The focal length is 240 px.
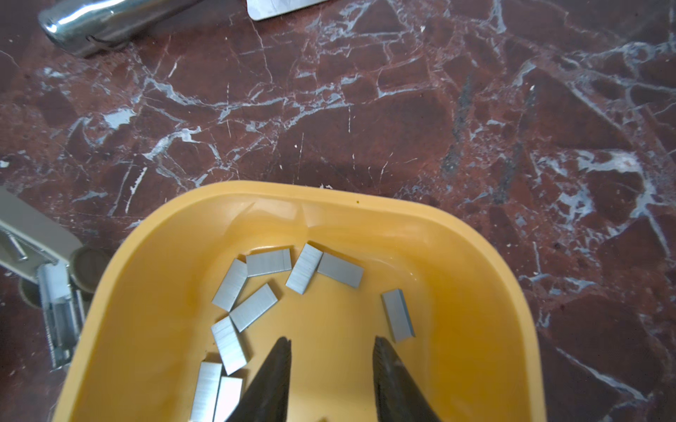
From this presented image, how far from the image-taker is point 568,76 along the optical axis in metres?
0.202

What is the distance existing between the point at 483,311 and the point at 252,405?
0.099 metres

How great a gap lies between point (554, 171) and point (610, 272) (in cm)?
7.4

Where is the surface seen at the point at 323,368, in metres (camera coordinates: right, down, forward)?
(-0.003, 0.088, 0.143)

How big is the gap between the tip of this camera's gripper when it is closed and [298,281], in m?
0.058

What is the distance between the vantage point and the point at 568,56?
0.207m

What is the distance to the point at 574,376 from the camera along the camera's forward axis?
0.485ft

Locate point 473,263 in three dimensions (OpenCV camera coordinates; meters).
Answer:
(0.062, 0.020, 0.102)

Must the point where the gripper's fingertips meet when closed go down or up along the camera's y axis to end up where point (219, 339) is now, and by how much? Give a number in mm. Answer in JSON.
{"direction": "down", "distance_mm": 20}

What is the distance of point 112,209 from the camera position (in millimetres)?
160

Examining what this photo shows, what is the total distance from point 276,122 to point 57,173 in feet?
0.504

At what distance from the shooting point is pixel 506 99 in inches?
7.62

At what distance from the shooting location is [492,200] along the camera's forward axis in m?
0.173

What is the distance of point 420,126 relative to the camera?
0.605 feet

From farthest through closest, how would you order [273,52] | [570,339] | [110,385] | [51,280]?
1. [273,52]
2. [570,339]
3. [51,280]
4. [110,385]

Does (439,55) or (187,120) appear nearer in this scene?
(187,120)

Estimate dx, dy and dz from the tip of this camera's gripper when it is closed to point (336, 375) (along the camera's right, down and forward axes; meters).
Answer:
(0.005, 0.041, 0.048)

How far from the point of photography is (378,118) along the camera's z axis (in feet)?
0.605

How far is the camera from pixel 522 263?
0.163 meters

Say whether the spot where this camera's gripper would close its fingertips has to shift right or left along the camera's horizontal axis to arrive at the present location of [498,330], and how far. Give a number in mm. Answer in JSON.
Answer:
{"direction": "right", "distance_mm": 71}

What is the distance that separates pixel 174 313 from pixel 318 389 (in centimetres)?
9.0

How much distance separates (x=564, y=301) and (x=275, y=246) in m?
0.195

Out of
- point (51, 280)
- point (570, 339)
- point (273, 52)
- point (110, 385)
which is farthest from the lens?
point (273, 52)

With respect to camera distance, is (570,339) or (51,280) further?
(570,339)

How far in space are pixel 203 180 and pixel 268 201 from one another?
0.293 ft

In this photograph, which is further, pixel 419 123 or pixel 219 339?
pixel 419 123

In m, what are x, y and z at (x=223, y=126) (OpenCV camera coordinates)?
(-0.079, -0.060, 0.177)
